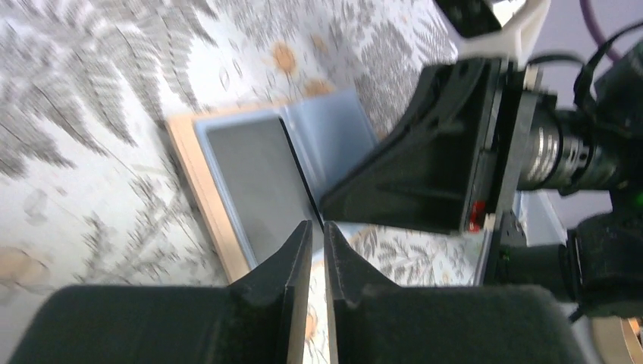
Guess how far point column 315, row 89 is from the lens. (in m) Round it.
0.24 metres
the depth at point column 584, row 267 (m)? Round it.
0.30 metres
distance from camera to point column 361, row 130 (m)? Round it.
0.24 metres
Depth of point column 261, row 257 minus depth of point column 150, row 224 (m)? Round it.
0.03 metres
